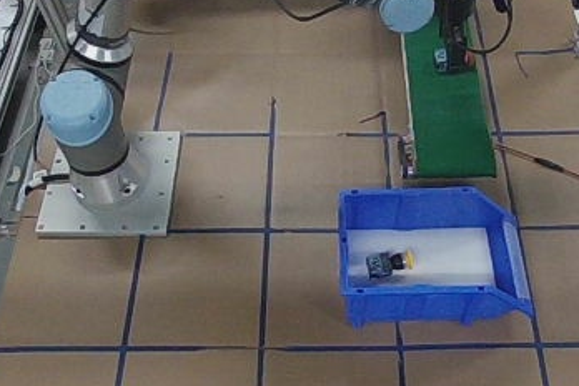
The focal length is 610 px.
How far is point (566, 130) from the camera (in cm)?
129.3
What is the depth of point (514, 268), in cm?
106.7
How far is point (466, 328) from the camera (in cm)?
107.5
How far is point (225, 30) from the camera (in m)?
1.46
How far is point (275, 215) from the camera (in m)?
1.20
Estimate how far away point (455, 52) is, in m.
1.08
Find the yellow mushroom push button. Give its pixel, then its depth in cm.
(380, 265), 107.9 cm
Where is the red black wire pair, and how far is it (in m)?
(544, 163), 1.251 m
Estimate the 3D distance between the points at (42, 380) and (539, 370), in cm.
83.9
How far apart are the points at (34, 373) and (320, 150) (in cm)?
68.0
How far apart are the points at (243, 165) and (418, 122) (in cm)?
36.4
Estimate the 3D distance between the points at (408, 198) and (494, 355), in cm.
30.7
